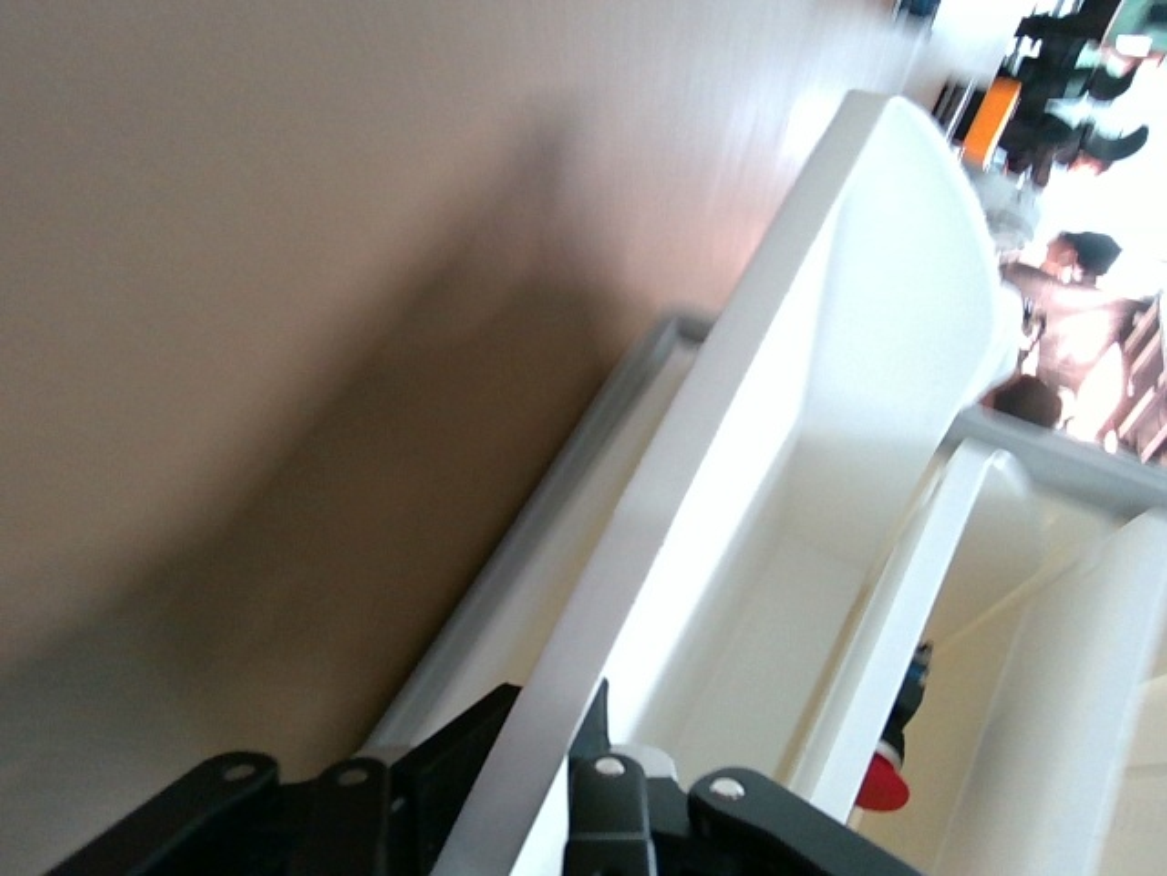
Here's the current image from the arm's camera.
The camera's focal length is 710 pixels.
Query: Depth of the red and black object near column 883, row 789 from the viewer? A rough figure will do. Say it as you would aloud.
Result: Three hundred three millimetres.
